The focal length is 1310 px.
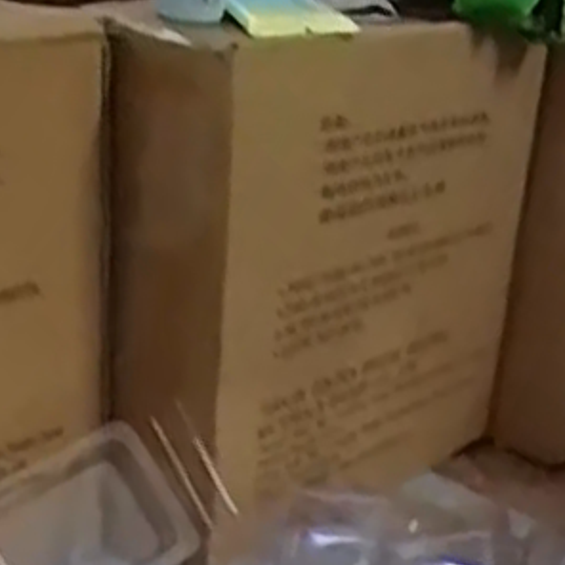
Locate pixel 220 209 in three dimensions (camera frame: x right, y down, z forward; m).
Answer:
(-0.028, -0.033, 0.591)

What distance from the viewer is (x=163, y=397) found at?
0.646m

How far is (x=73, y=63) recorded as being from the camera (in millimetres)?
595

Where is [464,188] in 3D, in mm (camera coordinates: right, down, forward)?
(105, -54, 754)

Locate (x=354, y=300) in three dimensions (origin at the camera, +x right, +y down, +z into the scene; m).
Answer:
(0.039, 0.010, 0.701)

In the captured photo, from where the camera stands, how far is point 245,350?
0.637 metres

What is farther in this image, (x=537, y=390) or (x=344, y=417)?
(x=537, y=390)

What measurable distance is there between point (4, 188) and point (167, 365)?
0.118 m

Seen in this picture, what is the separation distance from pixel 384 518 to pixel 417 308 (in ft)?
0.411

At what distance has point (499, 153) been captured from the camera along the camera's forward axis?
0.779 metres

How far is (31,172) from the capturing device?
60.2 cm

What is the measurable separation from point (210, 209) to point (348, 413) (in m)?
0.184

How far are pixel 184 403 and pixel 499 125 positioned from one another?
26.8cm

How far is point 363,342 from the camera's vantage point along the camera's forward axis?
719 millimetres

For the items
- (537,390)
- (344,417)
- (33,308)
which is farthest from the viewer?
(537,390)

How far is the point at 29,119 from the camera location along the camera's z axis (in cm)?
58.9

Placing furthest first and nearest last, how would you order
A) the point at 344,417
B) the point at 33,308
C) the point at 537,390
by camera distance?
1. the point at 537,390
2. the point at 344,417
3. the point at 33,308

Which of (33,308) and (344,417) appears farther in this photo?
(344,417)

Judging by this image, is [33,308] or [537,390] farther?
[537,390]

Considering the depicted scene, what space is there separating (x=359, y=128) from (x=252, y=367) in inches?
5.18

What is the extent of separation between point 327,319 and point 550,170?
0.209 metres

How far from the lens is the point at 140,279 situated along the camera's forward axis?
2.120 feet

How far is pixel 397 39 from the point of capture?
670 millimetres
